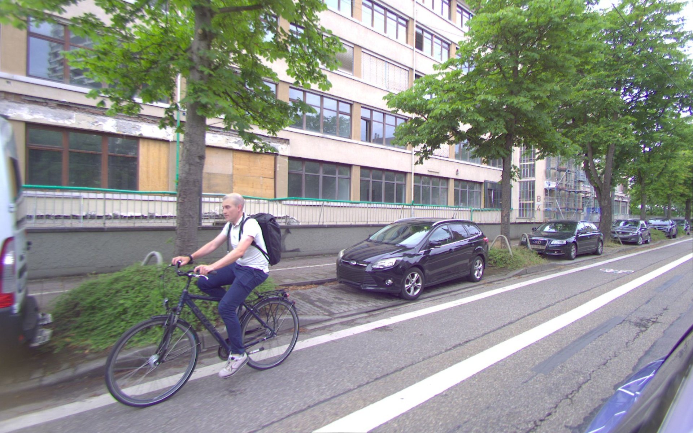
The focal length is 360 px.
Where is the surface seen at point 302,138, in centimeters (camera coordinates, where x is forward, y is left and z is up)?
(2180, 239, 434)

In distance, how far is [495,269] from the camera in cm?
1016

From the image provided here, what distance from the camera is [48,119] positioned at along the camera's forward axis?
1418 centimetres

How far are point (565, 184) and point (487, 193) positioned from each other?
8530 millimetres

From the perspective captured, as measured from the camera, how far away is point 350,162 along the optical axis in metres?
24.3

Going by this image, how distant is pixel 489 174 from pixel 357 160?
18.2m

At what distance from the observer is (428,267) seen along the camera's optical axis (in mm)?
7195

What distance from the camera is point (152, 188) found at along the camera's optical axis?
16768 mm

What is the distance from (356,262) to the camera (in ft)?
22.5

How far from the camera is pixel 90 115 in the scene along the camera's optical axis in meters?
15.1

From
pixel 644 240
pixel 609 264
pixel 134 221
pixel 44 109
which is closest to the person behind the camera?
pixel 134 221

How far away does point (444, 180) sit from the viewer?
32811 mm

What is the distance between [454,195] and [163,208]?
29.9 m

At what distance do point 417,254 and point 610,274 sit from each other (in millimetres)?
6260

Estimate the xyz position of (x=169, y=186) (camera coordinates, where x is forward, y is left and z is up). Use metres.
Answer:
(17.06, 8.23, 1.20)

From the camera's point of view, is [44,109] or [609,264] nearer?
[609,264]

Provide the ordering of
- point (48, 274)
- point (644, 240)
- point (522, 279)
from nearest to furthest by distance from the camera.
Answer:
point (48, 274), point (522, 279), point (644, 240)

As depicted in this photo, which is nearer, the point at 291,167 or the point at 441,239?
the point at 441,239

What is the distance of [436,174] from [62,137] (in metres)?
25.1

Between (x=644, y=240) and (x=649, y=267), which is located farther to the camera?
(x=644, y=240)

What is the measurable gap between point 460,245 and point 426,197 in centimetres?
2707

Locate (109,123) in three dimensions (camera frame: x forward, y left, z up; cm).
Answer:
(1547, 1003, 370)

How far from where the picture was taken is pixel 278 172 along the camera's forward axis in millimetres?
20848
